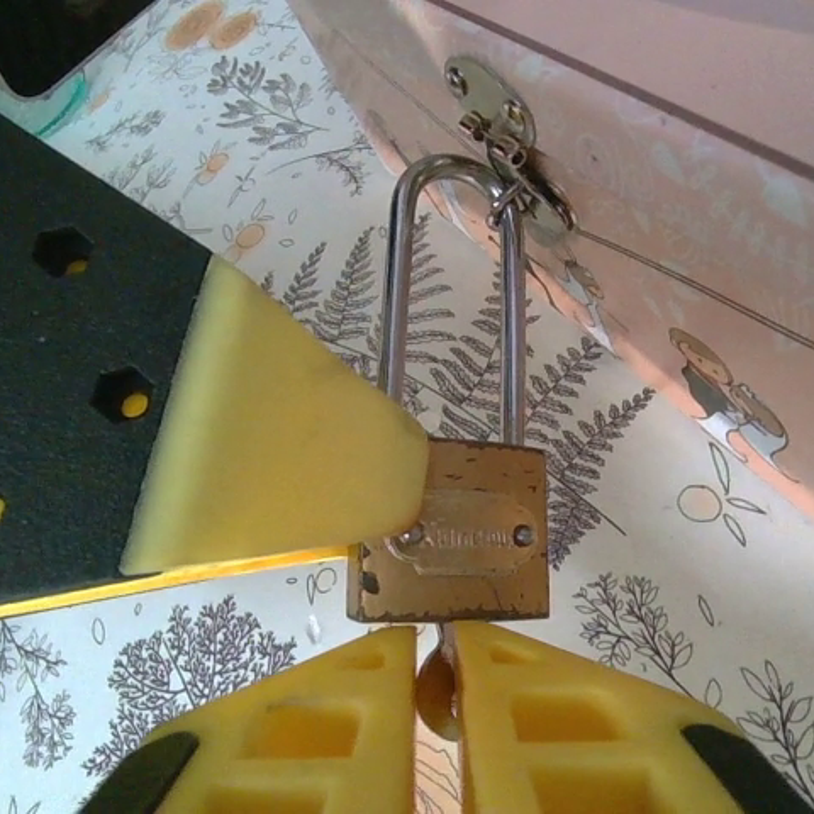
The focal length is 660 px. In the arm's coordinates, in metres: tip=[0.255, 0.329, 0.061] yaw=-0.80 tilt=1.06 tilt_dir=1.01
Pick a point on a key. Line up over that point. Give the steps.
Key: pixel (433, 691)
Spot straight below the gripper: (529, 706)
Offset right in the picture ≈ 0.000 m
Offset up in the picture ≈ -0.004 m
Picture right, in the arm's axes = (cos(yaw), sin(yaw)) = (cos(-0.80), sin(-0.80)) = (0.697, -0.717)
Picture up, in the arm's axes = (-sin(yaw), cos(yaw)) = (0.717, 0.697)
Move = offset right · picture right + offset up · picture up = 0.000 · (0.697, -0.717) + (-0.004) · (0.717, 0.697) = (-0.003, -0.003) m
New position = tip + move = (0.255, 0.329) + (-0.003, -0.003) = (0.252, 0.326) m
Distance to move = √((-0.003)² + (-0.003)²) = 0.004 m
Lined up to begin with (within 0.02 m)? 0.004 < 0.02, so yes
